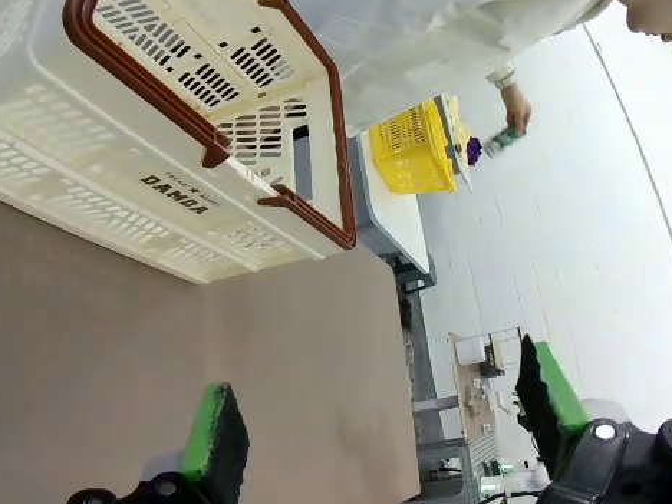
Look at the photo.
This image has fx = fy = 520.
The surface at (567, 312) closer than 20 feet to the lens?

yes

Identify whichever of the surface at (540, 121) and the surface at (507, 365) lies farther from the camera.

the surface at (540, 121)

What distance separates the surface at (493, 302) from the camera? No need to be exact.

15 feet

